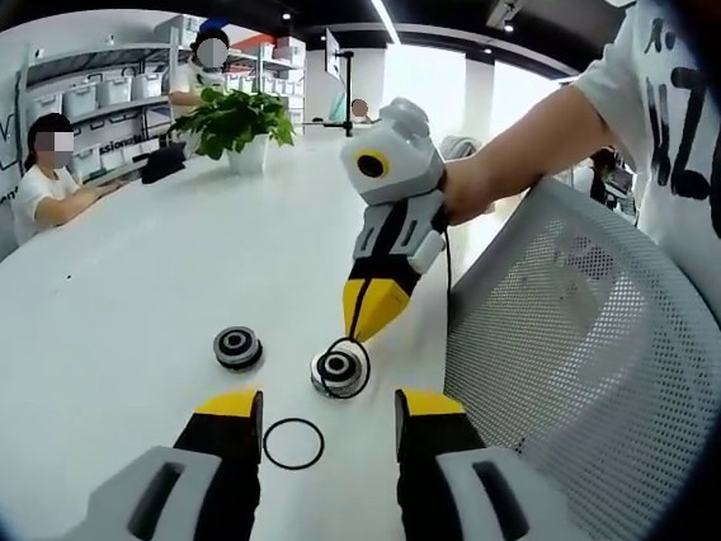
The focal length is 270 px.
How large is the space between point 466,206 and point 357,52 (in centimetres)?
572.5

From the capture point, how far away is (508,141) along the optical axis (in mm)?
236

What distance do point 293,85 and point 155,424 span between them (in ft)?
15.285

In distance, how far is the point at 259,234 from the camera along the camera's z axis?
42.3 cm

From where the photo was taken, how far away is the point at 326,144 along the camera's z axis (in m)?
1.408

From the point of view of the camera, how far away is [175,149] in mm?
817

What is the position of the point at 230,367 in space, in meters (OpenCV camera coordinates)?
(-0.110, 0.083, 0.200)

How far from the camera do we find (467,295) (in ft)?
1.027

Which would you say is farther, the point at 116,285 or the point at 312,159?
the point at 312,159

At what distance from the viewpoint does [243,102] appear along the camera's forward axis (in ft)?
2.077

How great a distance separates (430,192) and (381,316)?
0.356 feet

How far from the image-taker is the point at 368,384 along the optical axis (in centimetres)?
21.5

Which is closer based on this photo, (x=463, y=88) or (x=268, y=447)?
(x=268, y=447)

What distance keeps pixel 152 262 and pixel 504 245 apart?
1.621 feet

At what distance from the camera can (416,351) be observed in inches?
9.81

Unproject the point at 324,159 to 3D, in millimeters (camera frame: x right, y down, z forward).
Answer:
(-137, -436, 986)

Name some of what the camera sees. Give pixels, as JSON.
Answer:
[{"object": "loose rubber ring", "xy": [265, 443]}, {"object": "thin black rubber ring", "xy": [364, 365]}]

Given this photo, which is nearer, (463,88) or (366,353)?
(366,353)
